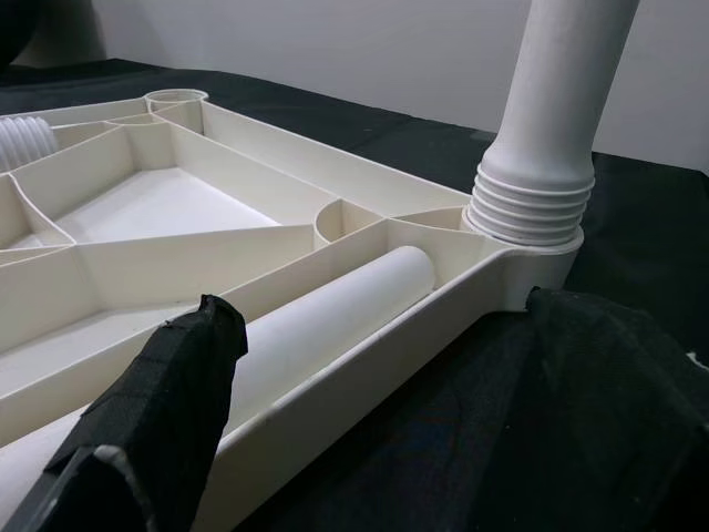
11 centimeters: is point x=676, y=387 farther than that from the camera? No.
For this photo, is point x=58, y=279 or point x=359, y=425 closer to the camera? point x=359, y=425
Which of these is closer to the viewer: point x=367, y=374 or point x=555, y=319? point x=555, y=319
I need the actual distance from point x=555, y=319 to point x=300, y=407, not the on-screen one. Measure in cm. 6.9
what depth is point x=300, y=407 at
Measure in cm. 12.2
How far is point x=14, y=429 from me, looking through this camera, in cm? 12.2
